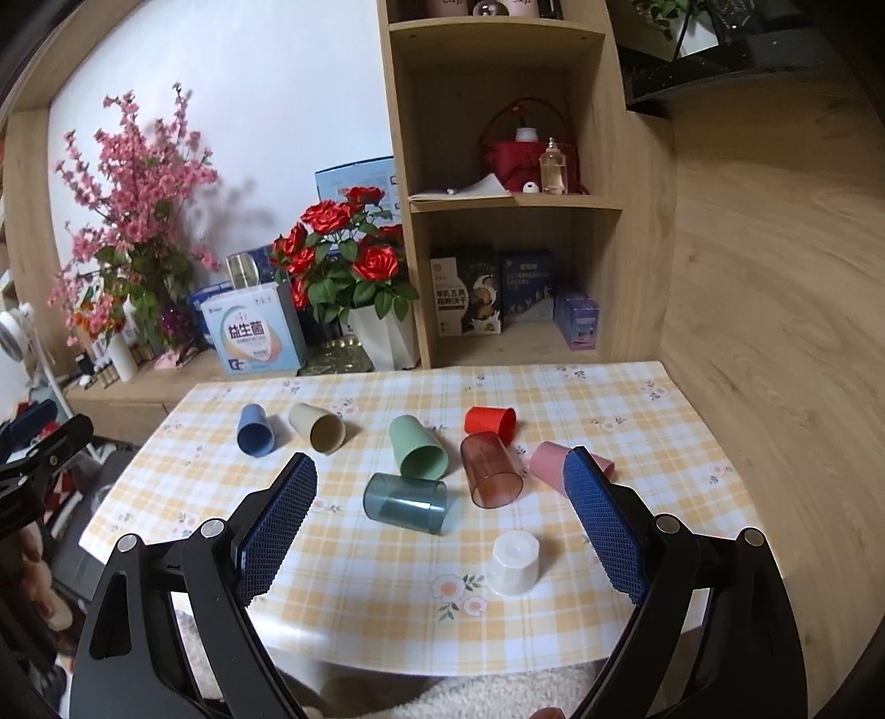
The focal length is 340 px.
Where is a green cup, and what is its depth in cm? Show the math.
Pixel: (419, 443)
Edges: (394, 454), (438, 442)
Size in the image = √((438 − 394)² + (454 − 442)²) = 46 px
Real size ≈ 6.3 cm
Depth = focal length × real size ÷ size in the image = 340 × 6.3 ÷ 46 = 46.6 cm
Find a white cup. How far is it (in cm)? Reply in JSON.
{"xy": [511, 572], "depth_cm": 28.7}
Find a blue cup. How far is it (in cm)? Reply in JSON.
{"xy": [256, 440], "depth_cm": 56.3}
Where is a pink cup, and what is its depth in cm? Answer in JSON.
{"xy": [548, 460], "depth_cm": 42.4}
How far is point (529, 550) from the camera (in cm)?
29.9
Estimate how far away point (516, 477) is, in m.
0.409
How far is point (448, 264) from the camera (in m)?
0.823
